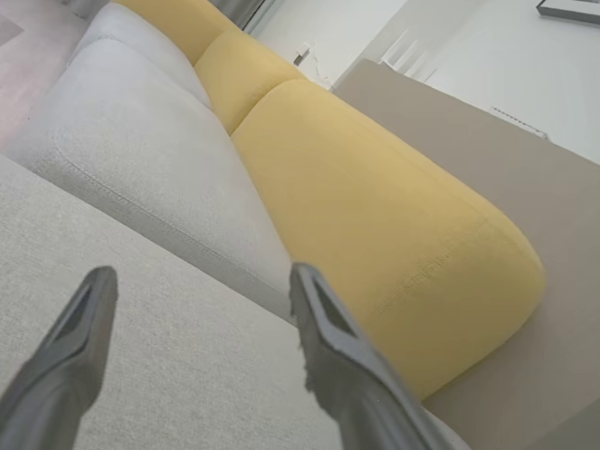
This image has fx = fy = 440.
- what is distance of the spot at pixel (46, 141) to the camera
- 58.2 cm.
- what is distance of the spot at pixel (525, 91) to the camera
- 168.6 cm.
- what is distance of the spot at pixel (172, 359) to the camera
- 33.6 cm.
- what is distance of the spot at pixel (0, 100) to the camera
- 127.1 cm.
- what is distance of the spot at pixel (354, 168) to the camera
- 106.9 cm.
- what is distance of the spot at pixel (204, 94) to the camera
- 198.5 cm.
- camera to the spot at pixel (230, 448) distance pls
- 31.0 cm.
